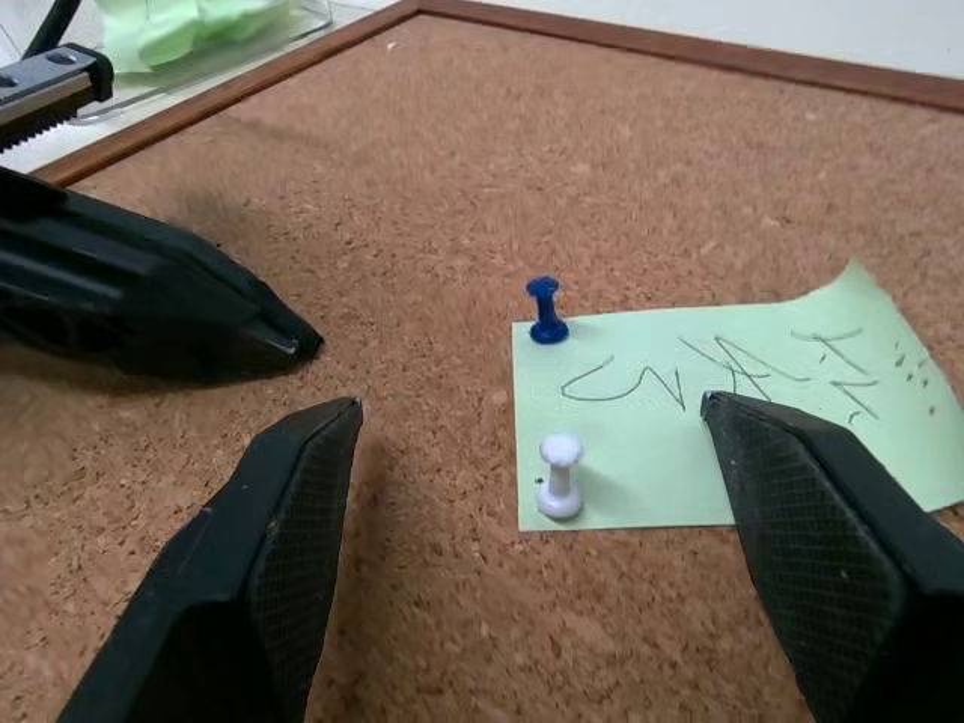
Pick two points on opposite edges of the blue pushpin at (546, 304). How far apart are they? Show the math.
Physical size ≈ 1.5 cm
Edge pixels: (544, 275), (550, 344)
Apparent size = sqrt((550 - 544)^2 + (344 - 275)^2) = 69 px
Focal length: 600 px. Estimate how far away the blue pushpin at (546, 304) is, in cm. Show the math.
Distance from the camera = focal length * physical size / apparent size = 600 * 1.5 / 69 = 13.0 cm
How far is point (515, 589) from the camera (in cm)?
9.1
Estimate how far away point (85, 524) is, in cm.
10.7
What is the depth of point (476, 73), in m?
0.225
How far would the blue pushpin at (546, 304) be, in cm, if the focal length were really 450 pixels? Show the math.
Distance from the camera = focal length * physical size / apparent size = 450 * 1.5 / 69 = 9.8 cm
